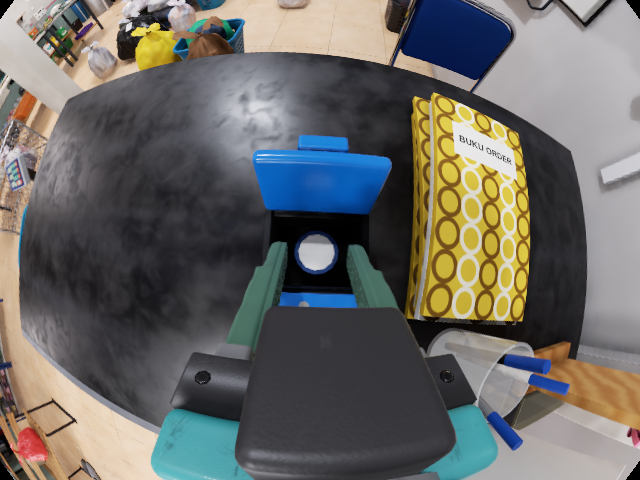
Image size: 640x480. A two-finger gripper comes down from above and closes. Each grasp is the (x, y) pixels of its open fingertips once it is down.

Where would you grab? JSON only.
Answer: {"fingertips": [[285, 244], [344, 265]]}

